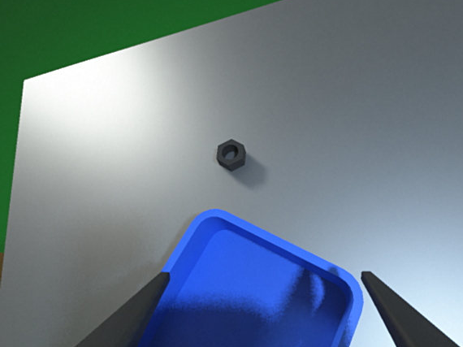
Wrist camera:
Seen from the wrist camera, the spot at pixel (89, 120) is offset from the fingertips by 152mm left.
The up/down move of the end effector in its own frame that lines it up with the tray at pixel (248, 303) is 43mm down.
The off-center distance of the nut from the gripper centerline is 26mm left.
For a straight-on approach to the spot at pixel (64, 143), shift the end effector 168mm left and 38mm up.
From the fingertips, the distance to the spot at pixel (230, 238) comes to 71mm.
Measured along the approach axis, the fingertips are short of the tray by 40mm.
